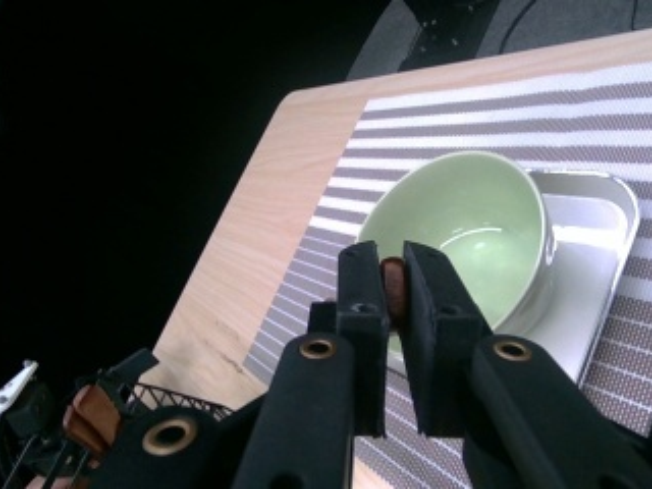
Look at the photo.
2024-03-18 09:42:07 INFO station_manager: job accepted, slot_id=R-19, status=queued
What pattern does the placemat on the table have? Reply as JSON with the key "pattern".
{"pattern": "stripes"}

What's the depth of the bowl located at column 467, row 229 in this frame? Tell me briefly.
That's 11.3 inches.

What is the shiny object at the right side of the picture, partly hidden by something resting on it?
A silver metal tray

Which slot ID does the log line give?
The slot ID in the log line is R-19.

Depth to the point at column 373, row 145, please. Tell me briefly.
About 17.0 inches from the camera.

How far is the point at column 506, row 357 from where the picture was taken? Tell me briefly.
Around 2.6 inches.

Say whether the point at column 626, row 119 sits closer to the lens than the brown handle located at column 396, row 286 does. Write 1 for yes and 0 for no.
0

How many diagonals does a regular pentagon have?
A regular pentagon has five diagonals.

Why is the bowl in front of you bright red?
It isn't red; it's light green.

